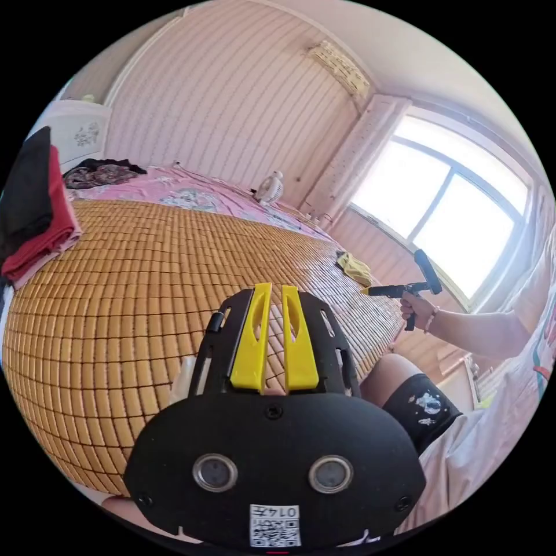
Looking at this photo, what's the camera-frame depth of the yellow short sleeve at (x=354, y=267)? Roughly 0.942 meters.
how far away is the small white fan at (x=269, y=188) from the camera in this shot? Roughly 1.130 meters.
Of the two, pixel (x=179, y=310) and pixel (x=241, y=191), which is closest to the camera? Pixel (x=179, y=310).
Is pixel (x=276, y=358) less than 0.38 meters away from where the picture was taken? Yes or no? Yes.
